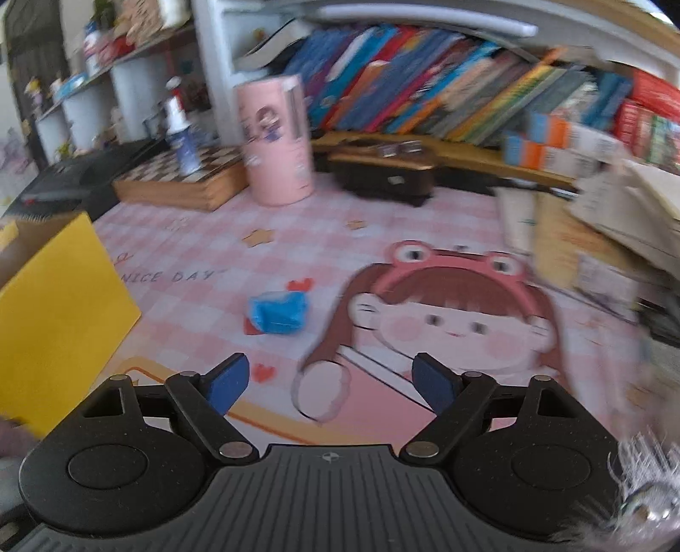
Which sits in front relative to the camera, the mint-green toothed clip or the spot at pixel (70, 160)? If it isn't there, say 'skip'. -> skip
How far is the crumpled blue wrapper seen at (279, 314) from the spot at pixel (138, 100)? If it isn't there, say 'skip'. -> 78.8 cm
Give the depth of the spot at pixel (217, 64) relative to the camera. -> 39.0 cm
